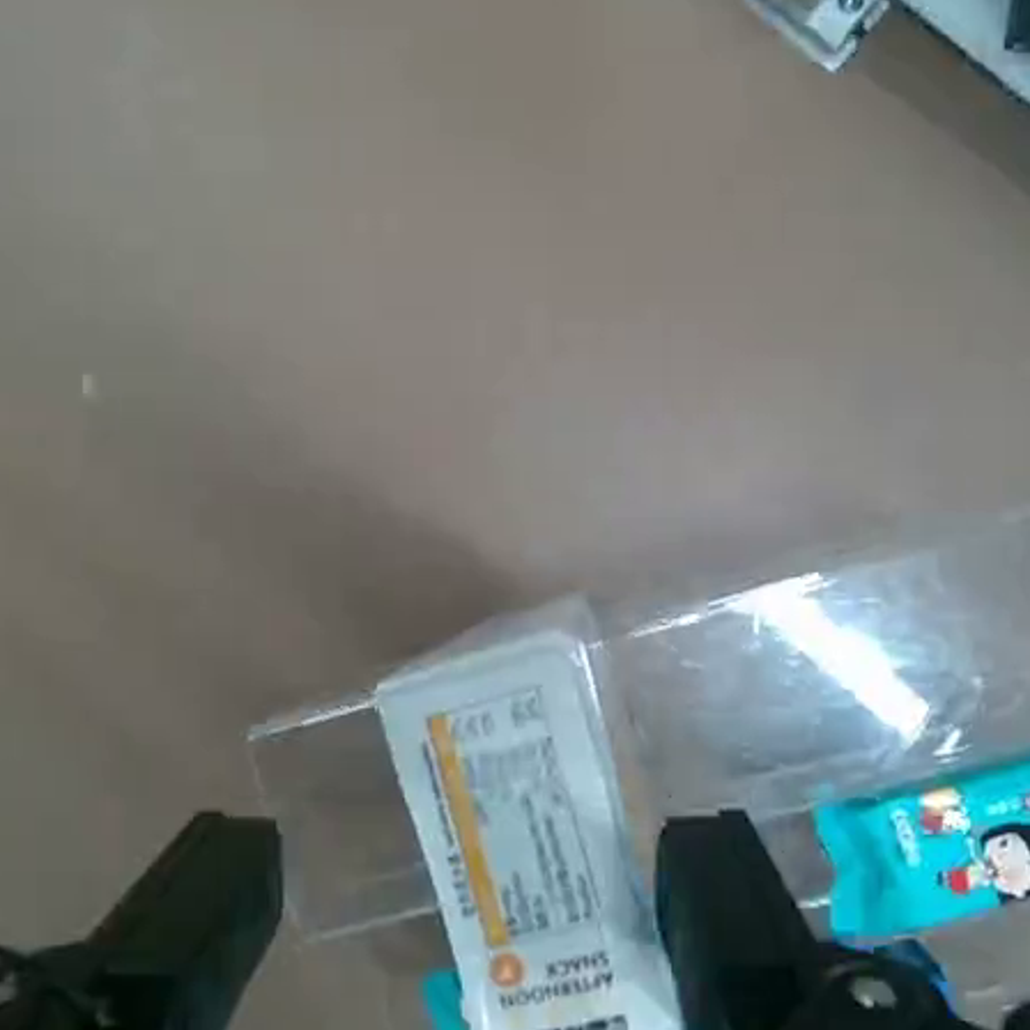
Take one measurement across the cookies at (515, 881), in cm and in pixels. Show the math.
True size ≈ 3.3 cm
Opposite edges: (438, 899), (630, 855)
Size in the image = √((630 − 438)² + (899 − 855)²) = 197 px
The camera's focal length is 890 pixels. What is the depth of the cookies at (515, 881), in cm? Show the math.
Distance from the camera = focal length × true size ÷ size in the image = 890 × 3.3 ÷ 197 = 14.9 cm
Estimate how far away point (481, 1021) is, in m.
0.15
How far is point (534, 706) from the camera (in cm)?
14.7
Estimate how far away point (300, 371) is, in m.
0.46
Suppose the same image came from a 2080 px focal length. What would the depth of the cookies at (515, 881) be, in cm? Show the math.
Distance from the camera = focal length × true size ÷ size in the image = 2080 × 3.3 ÷ 197 = 34.8 cm
